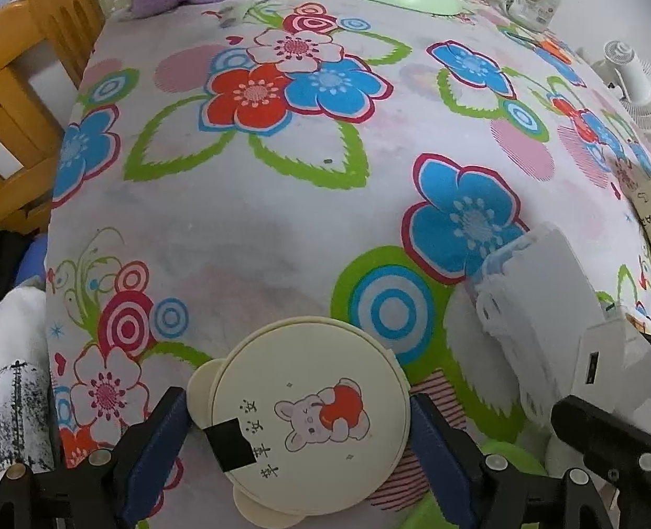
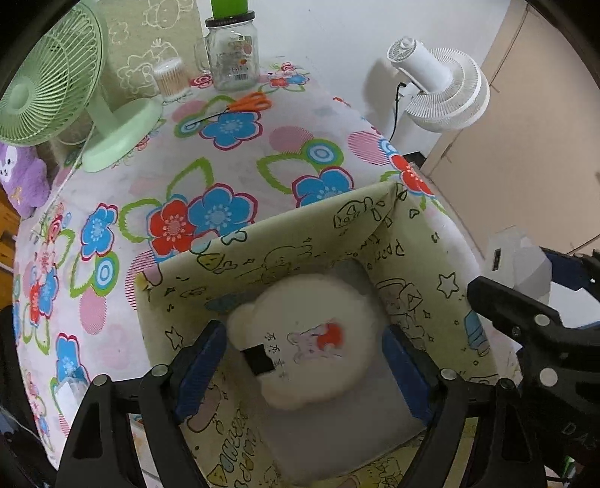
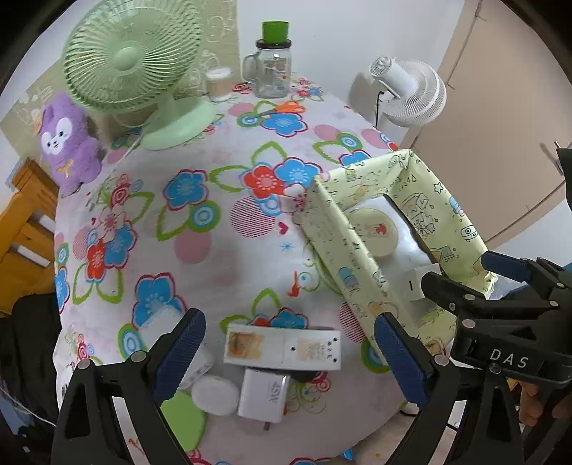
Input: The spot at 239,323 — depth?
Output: About 0.238 m.
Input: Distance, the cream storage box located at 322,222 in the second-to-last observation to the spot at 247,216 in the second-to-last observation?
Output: About 0.123 m.
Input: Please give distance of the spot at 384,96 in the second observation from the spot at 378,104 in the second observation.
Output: About 0.041 m.
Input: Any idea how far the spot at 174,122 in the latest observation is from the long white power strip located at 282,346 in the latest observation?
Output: About 0.433 m.
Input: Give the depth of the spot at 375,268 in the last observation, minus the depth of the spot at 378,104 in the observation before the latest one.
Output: -0.476 m.
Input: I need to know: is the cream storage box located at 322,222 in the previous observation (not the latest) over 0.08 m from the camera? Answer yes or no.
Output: Yes.
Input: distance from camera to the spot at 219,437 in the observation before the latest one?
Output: About 0.087 m.
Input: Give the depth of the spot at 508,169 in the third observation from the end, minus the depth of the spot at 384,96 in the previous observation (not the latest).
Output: -0.437 m.
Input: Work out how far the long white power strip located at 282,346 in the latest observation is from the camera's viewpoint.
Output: About 0.210 m.
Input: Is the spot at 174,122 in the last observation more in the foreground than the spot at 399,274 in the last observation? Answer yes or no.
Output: No.
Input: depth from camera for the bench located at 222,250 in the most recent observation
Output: About 0.270 m.
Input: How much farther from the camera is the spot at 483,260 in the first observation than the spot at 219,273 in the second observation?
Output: 0.034 m.
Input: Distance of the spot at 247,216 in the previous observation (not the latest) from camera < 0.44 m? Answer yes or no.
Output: Yes.
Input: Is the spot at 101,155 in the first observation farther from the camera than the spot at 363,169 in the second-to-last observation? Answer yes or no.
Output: No.
